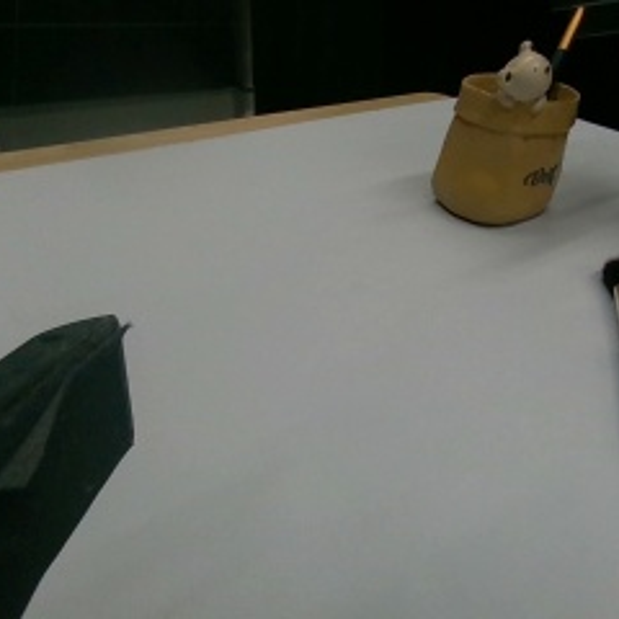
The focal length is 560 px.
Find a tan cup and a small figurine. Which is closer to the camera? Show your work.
Tan cup: at (499, 166), depth ≈ 33.7 cm
Small figurine: at (524, 78), depth ≈ 30.1 cm
Depths: 30.1 < 33.7
Answer: small figurine
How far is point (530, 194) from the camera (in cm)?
35.0
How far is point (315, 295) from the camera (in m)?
0.281
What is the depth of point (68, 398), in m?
0.071
